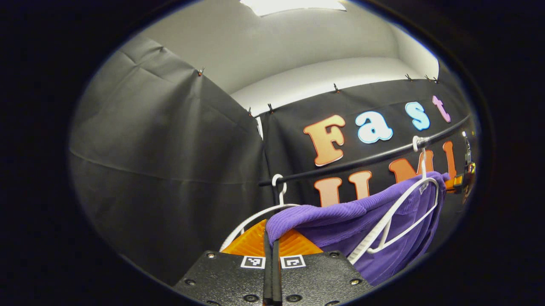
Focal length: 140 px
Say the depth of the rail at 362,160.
0.224 m
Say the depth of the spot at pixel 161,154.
0.298 m
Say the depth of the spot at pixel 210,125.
0.551 m
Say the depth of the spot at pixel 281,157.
0.944 m
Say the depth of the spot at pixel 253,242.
0.083 m
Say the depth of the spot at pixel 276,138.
1.020 m
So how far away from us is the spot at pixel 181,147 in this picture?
0.374 m
